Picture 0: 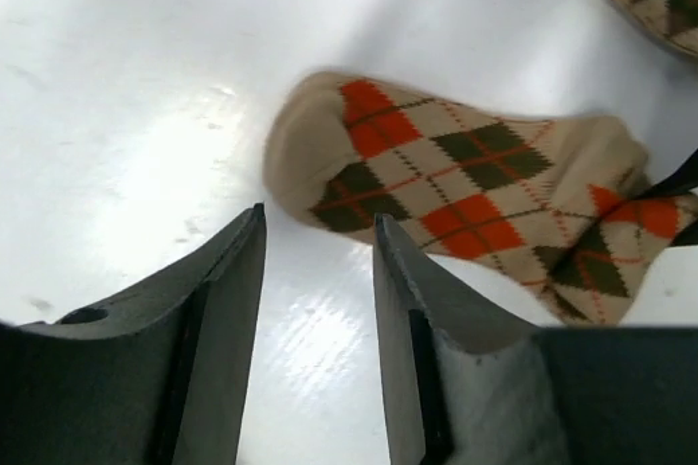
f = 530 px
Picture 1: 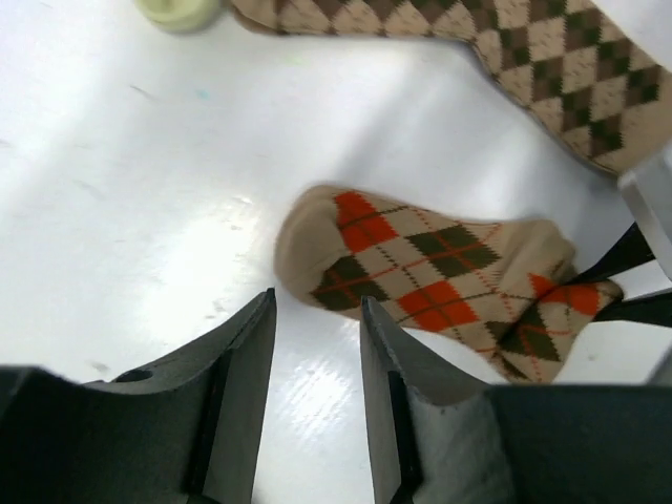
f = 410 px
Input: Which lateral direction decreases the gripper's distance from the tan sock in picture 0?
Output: right
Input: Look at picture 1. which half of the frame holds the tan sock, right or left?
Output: right
